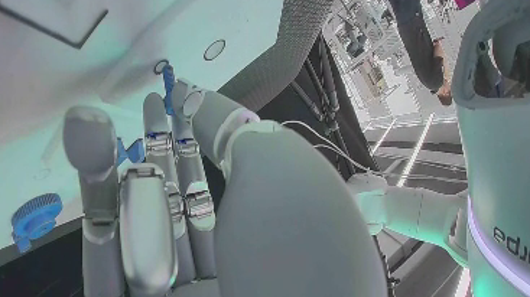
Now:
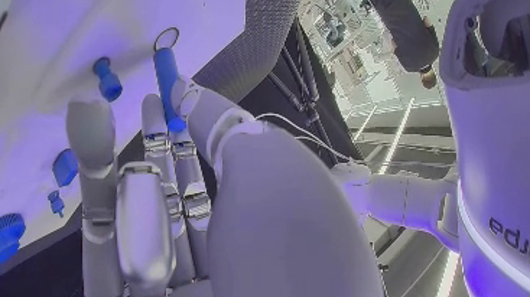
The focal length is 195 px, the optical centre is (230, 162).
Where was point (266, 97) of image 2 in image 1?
[288, 104]
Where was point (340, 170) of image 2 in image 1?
[357, 180]
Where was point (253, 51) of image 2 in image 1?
[280, 61]
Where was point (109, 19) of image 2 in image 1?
[174, 28]
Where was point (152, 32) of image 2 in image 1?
[205, 42]
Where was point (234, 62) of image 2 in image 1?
[263, 71]
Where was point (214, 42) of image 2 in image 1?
[250, 53]
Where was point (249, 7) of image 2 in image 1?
[282, 23]
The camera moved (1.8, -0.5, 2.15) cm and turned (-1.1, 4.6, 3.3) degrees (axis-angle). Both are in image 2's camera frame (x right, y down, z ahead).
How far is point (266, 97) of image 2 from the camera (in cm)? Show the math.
In image 1: (288, 104)
Lens distortion: too large to triangulate
Depth ≈ 70.4 cm
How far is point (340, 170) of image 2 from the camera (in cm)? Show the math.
In image 1: (357, 180)
Lens distortion: too large to triangulate
Depth ≈ 41.8 cm
